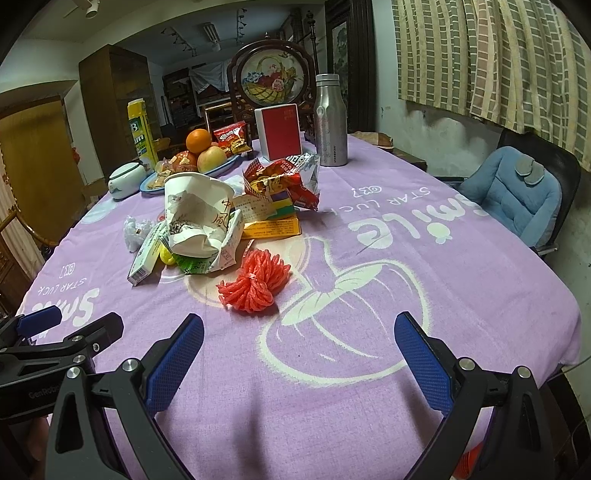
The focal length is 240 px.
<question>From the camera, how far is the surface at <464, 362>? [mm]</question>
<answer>Roughly 61mm from the viewpoint.</answer>
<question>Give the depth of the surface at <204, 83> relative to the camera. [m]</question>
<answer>Depth: 3.750m.</answer>
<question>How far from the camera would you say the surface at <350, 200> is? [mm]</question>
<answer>The surface at <350, 200> sits about 364mm away.</answer>
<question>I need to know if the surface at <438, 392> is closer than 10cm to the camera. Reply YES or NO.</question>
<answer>YES.</answer>
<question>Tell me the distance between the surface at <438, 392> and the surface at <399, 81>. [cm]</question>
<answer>roughly 160.7cm</answer>
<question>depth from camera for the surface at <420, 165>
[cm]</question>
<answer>Estimated at 128.1cm.</answer>
